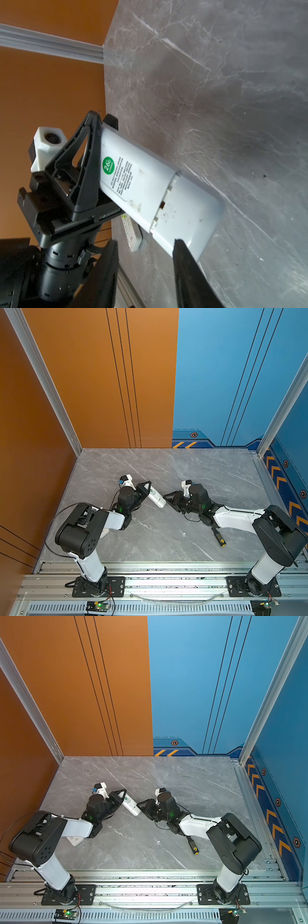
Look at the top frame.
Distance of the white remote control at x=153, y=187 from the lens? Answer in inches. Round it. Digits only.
5
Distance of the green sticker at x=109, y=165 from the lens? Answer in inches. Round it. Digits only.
6
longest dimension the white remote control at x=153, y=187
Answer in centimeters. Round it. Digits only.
10
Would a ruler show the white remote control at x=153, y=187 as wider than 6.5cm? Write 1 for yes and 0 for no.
0
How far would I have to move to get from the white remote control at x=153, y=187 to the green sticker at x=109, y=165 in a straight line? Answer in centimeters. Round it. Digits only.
5
